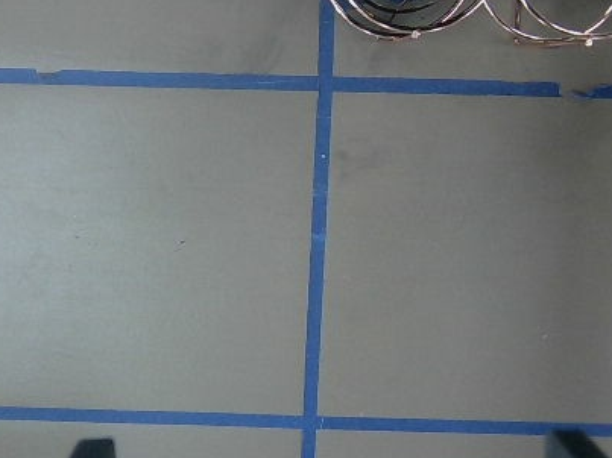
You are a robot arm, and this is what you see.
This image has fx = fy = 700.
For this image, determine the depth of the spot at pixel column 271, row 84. About 454 mm.
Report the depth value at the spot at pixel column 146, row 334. About 491 mm.
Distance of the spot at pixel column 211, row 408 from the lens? About 505 mm.
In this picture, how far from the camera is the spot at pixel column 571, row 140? About 467 mm.
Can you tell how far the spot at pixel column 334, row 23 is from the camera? About 446 mm.
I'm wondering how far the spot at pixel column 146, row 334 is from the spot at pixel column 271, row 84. About 194 mm.
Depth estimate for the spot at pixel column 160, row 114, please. About 457 mm.
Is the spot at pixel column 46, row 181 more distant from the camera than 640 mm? No.
